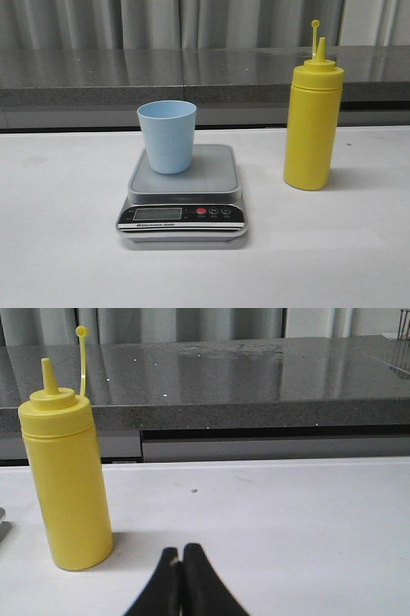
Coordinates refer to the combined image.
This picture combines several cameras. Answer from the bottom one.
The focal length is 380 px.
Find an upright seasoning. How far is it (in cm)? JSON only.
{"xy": [68, 479], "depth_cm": 33.3}
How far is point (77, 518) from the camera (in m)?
0.353
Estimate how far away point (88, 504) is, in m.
0.349
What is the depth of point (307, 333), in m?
1.082
